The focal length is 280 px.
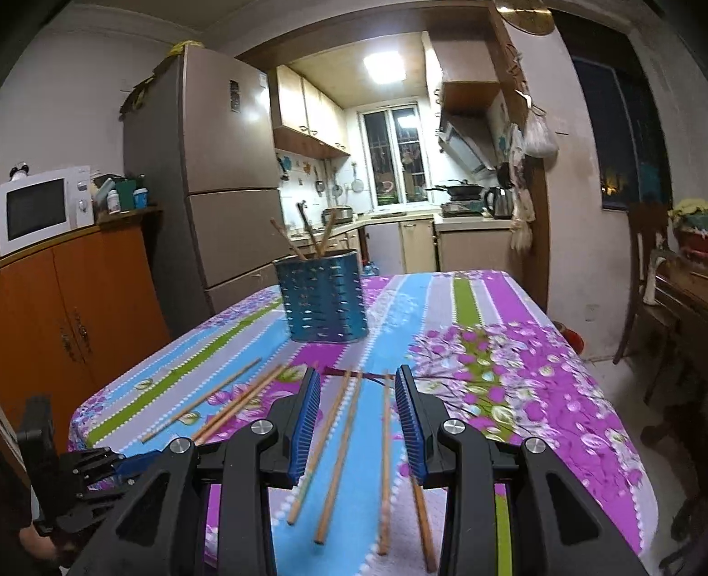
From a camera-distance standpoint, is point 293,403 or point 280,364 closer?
point 293,403

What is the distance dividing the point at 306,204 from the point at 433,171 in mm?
1623

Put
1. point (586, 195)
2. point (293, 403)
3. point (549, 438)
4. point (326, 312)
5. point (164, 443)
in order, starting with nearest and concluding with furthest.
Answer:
point (293, 403)
point (549, 438)
point (164, 443)
point (326, 312)
point (586, 195)

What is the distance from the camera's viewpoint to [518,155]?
1.108 metres

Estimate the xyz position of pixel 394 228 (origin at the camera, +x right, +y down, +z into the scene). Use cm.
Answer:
(44.6, -66.6, 304.0)

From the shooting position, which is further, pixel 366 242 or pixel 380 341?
pixel 366 242

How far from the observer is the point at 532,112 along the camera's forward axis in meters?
0.928

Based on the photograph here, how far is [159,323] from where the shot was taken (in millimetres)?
929

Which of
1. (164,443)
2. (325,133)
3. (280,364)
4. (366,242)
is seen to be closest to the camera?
(164,443)

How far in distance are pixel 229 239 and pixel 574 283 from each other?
165.8 centimetres

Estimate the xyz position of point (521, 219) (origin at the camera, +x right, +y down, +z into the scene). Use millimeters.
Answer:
(853, -357, 1218)

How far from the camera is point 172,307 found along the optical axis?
3.410ft

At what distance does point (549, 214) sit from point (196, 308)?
1630mm

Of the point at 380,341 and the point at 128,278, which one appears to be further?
the point at 128,278

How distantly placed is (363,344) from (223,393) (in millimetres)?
224

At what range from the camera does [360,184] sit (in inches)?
135.19

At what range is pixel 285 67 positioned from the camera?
1.742m

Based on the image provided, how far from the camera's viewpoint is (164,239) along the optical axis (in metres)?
0.942

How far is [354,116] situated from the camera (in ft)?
10.465

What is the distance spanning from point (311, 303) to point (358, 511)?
32.9 centimetres

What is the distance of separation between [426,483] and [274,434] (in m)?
0.046

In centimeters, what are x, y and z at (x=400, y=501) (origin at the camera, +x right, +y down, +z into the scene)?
(3.4, 15.8, 16.2)

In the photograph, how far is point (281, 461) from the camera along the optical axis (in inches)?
2.53
